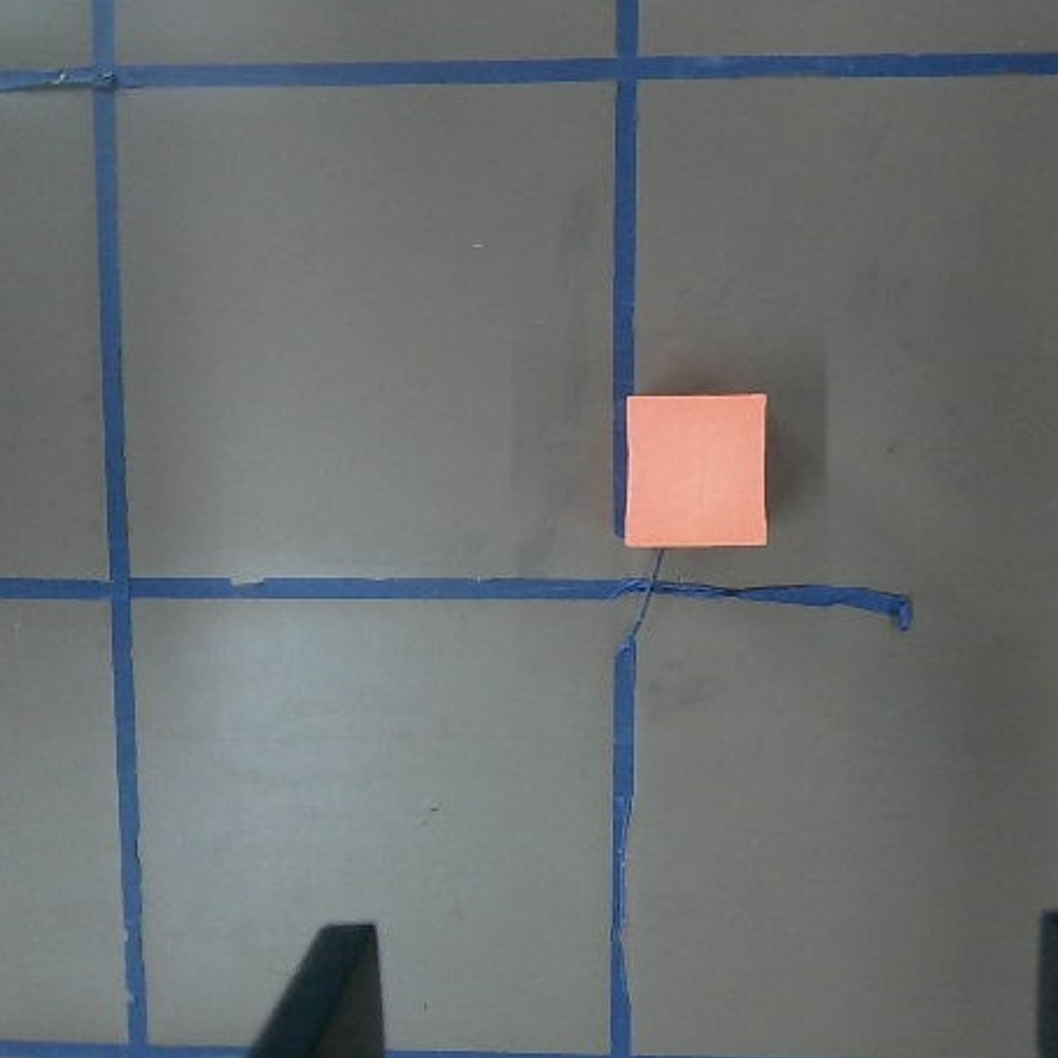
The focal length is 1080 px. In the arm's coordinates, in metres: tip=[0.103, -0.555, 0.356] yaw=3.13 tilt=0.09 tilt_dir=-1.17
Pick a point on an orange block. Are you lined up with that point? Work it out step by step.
Orange block: pixel (697, 446)
Spot straight below the gripper: (677, 646)
Gap right in the image ≈ 0.010 m
Gap up in the image ≈ 0.092 m
Image right, in the arm's axes = (cos(yaw), sin(yaw)) = (cos(3.13), sin(3.13)) = (-1.000, 0.012)
Image up, in the arm's axes = (-sin(yaw), cos(yaw)) = (-0.012, -1.000)
Move = gap right × image right + gap up × image up = 0.010 × (-1.000, 0.012) + 0.092 × (-0.012, -1.000) = (-0.011, -0.092) m
Goal = tip + move = (0.103, -0.555) + (-0.011, -0.092) = (0.092, -0.647) m
Length of the move = √((-0.011)² + (-0.092)²) = 0.093 m
Lined up (within 0.02 m)? 0.093 ≥ 0.02, so no
